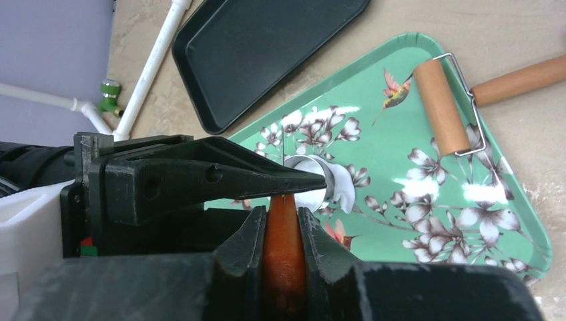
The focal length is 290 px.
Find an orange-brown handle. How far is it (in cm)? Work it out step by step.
Pixel: (541, 75)
Edge pixels: (517, 70), (524, 92)
Apparent span = sqrt((524 - 517)^2 + (92 - 70)^2) = 23 px
Real span: about 2.3 cm
Distance from the camera = focal length * real span / apparent span = 290 * 2.3 / 23 = 29.0 cm
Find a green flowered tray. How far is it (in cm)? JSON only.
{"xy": [442, 210], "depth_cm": 33.4}
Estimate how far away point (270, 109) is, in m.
0.468
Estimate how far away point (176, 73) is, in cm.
59.1
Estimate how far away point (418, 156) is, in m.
0.351
